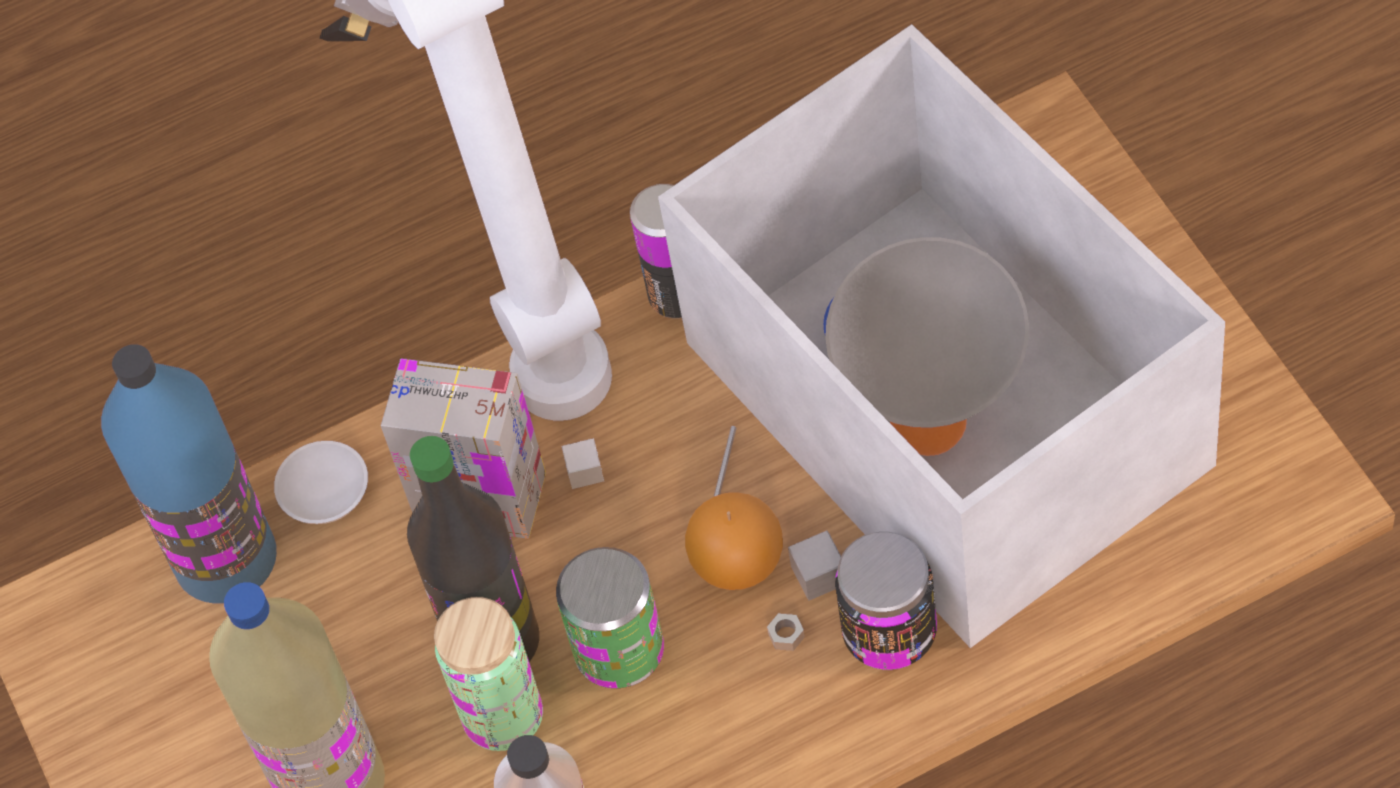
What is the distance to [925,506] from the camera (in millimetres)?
2475

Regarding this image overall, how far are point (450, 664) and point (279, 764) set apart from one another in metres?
0.15

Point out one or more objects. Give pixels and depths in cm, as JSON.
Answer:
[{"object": "can", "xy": [610, 617], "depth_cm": 252.2}, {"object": "hex key", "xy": [725, 461], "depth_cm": 270.6}]

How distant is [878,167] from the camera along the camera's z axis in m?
2.76

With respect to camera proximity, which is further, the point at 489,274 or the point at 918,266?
the point at 489,274

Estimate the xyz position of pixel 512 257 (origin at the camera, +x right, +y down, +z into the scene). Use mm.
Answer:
(-149, -109, 2586)

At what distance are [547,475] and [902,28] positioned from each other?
1308mm

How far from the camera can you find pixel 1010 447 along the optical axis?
8.816 ft

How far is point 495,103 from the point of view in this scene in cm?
245.5

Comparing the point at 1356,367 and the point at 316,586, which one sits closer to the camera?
the point at 316,586

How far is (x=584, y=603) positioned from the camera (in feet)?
8.30

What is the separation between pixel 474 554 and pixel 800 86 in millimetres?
1489

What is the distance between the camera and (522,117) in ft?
12.66

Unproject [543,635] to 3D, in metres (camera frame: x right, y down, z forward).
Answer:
(-0.128, 0.197, 2.644)

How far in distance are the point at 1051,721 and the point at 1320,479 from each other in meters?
0.80

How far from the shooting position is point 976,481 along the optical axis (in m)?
2.67

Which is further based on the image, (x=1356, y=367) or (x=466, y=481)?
(x=1356, y=367)

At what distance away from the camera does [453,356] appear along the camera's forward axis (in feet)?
12.12
